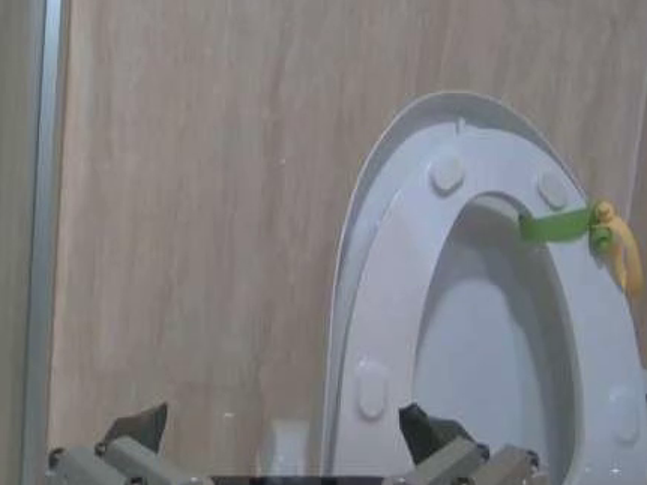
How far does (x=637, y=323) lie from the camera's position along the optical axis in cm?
101.9

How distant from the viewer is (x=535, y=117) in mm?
1008

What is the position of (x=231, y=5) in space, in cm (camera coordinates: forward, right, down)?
(85.5, -16.4, -31.3)

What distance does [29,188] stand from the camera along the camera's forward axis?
2.395ft

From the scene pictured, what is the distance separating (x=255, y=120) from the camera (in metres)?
0.877

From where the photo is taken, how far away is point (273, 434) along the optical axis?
0.765 metres

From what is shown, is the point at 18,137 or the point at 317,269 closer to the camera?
the point at 18,137

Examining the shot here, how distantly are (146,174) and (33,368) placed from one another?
30.4 cm

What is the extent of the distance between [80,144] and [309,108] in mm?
410

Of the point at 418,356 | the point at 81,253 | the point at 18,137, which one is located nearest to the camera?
the point at 418,356

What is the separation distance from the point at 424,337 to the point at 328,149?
359 millimetres

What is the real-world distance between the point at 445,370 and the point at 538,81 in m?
0.560

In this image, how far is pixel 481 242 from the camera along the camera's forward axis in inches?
26.32

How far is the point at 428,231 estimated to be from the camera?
0.582 m

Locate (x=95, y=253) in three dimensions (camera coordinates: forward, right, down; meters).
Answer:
(0.820, -0.405, 0.013)

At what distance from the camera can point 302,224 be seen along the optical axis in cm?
89.9

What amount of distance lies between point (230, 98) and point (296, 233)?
0.217 metres

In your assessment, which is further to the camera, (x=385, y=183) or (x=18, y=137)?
(x=18, y=137)

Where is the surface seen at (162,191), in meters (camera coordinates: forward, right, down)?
(0.844, -0.288, -0.069)

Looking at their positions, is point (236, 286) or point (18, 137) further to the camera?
point (236, 286)

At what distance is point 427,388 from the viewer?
25.52 inches

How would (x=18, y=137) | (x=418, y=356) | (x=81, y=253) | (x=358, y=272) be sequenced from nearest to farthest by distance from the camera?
(x=358, y=272), (x=418, y=356), (x=18, y=137), (x=81, y=253)

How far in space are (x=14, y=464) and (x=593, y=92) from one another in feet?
3.772
